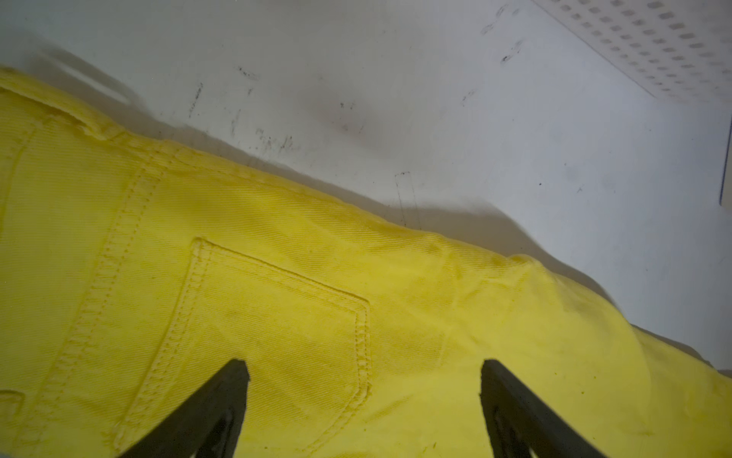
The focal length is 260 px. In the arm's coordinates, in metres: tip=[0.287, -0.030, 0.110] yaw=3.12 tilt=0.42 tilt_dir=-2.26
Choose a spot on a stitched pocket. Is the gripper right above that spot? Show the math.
Stitched pocket: pixel (252, 312)
Going straight down, the gripper lands at: (332, 288)
Error right in the picture ≈ -0.053 m
Error up in the picture ≈ -0.011 m
Picture right, in the arm's axes = (cos(yaw), sin(yaw)) = (cos(3.12), sin(3.12)) = (-1.000, 0.022)
Picture up, in the arm's axes = (-sin(yaw), cos(yaw)) = (-0.022, -1.000)
Move = error right × picture right + error up × picture up = -0.053 × (-1.000, 0.022) + (-0.011) × (-0.022, -1.000) = (0.053, 0.010) m
Target = tip + move = (0.287, -0.030) + (0.053, 0.010) = (0.340, -0.020) m
Length of the move = √(0.053² + 0.010²) = 0.054 m
Lined up (within 0.02 m)? 0.054 ≥ 0.02, so no
